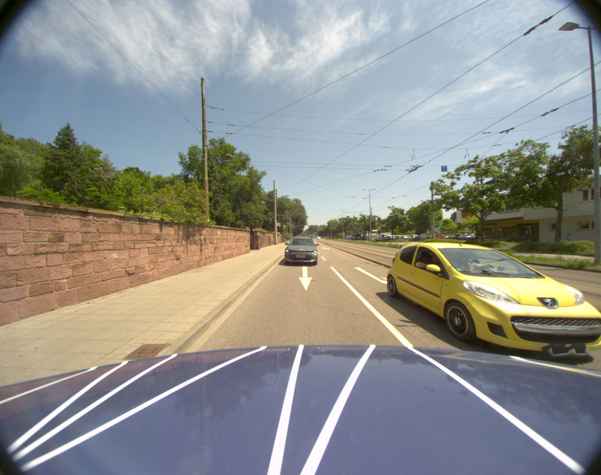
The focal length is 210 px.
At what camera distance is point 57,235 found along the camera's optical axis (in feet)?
13.1

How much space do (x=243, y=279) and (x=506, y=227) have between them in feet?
156

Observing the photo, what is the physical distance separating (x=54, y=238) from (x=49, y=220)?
0.33m

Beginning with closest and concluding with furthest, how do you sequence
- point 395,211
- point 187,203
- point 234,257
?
point 187,203
point 234,257
point 395,211

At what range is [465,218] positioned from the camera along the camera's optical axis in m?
37.5

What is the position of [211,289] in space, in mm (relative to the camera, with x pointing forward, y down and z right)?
(6137, 1447, -2623)

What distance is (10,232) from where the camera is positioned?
3332 mm

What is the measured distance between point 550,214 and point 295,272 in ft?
108

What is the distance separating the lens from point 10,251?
3.34 meters

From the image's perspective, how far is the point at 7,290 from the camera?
3.29 meters

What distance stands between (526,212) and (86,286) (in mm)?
40638

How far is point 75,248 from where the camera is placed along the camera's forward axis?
4.30 m

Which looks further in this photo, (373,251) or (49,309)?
(373,251)

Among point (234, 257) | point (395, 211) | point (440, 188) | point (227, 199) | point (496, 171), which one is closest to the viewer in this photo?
point (234, 257)

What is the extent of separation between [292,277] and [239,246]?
759cm

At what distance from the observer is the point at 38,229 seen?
370cm

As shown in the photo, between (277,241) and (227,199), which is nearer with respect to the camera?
(277,241)

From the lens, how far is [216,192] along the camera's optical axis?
24728mm

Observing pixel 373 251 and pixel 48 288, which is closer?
pixel 48 288

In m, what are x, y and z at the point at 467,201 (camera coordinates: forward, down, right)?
(26.07, -4.76, 20.50)

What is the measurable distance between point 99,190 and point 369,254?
2860cm

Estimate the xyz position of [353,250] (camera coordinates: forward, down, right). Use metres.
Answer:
(23.35, 1.19, 5.69)

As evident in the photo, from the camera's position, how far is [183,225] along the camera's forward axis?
7.78 meters
